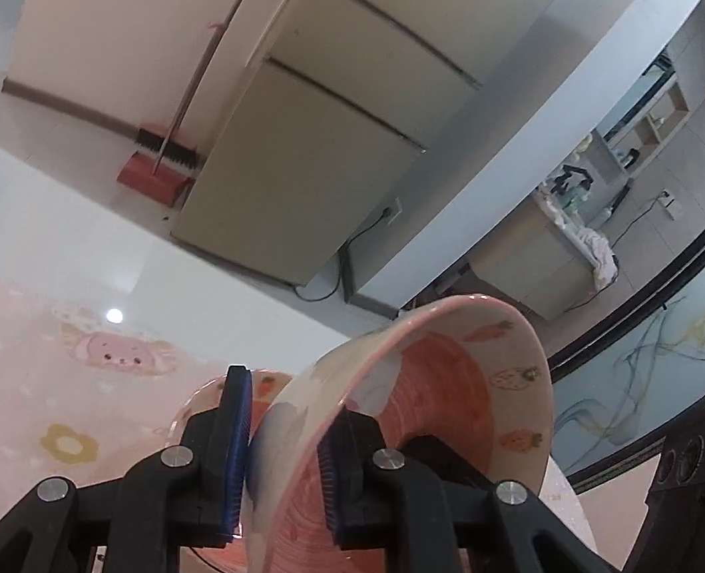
Question: Say whether the spot at pixel x=166, y=92 sits closer to the lens than the spot at pixel x=360, y=283 does.
Answer: Yep.

Question: Is the spot at pixel x=494, y=184 nearer the camera than the spot at pixel x=329, y=116 is?
Answer: Nope.

Question: Measure the spot at pixel x=360, y=283 to the spot at pixel x=494, y=184, straight line. Tell me briefly.
Answer: Somewhere around 0.65 meters.

